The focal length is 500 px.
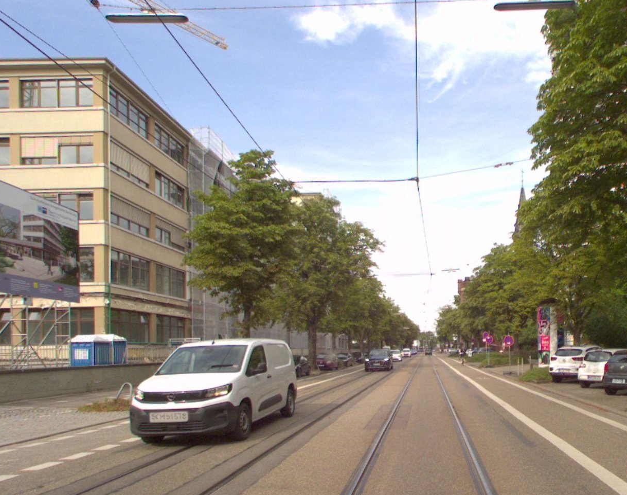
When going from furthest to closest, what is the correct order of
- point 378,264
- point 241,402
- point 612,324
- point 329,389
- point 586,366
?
point 378,264 > point 612,324 > point 329,389 > point 586,366 > point 241,402

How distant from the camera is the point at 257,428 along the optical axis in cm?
919

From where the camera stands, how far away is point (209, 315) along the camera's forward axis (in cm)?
4878

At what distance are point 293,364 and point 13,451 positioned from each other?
218 inches

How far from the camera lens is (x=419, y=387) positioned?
18919 millimetres

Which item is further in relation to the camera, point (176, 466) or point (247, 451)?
point (247, 451)

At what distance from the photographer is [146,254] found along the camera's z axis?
43.0 m

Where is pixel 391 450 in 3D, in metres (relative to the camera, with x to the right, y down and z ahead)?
(1.17, 3.00, 7.09)

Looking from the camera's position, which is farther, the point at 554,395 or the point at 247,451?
the point at 554,395

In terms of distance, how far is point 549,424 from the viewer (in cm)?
886

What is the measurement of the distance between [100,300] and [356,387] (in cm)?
2316

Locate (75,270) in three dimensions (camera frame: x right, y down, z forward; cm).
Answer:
(-885, 109, 2159)

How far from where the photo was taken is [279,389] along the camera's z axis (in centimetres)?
1062

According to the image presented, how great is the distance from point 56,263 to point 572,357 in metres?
20.2

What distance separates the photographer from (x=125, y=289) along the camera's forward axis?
39.7 metres

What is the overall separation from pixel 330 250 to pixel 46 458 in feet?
100

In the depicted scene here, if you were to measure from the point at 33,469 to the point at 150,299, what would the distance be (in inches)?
1441

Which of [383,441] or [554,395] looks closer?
[383,441]

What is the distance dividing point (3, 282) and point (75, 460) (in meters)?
12.3

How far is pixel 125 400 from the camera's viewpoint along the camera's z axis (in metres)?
15.9

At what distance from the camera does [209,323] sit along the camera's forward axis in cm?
4871

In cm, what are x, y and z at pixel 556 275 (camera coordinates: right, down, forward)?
(1249, 122, 2407)

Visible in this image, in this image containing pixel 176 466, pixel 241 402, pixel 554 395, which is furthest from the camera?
pixel 554 395
